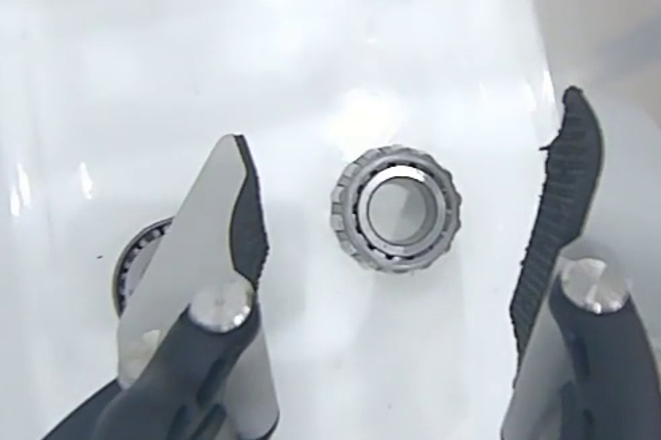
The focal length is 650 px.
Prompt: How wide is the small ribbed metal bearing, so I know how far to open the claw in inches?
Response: 1.5 inches

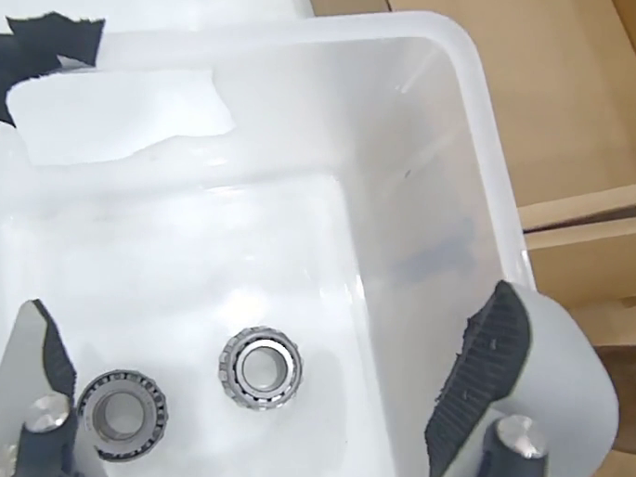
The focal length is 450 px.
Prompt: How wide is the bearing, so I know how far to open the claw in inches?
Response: 1.4 inches

